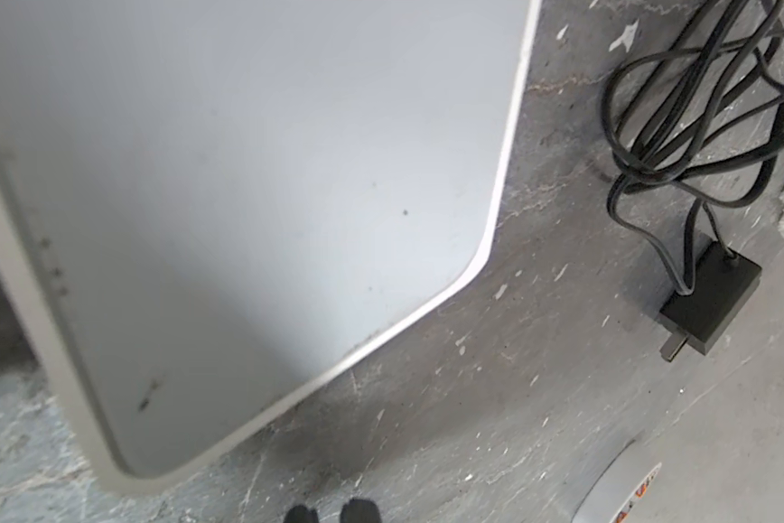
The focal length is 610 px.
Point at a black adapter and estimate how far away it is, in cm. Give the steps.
Pixel: (697, 317)
Opposite edges: (664, 357), (741, 254)
Size in the image = √((741 − 664)² + (357 − 254)²) = 129 px
Physical size ≈ 6.5 cm
Depth = focal length × physical size ÷ size in the image = 610 × 6.5 ÷ 129 = 30.7 cm
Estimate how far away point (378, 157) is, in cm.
7.4
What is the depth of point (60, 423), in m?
0.094
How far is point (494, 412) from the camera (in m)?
0.231
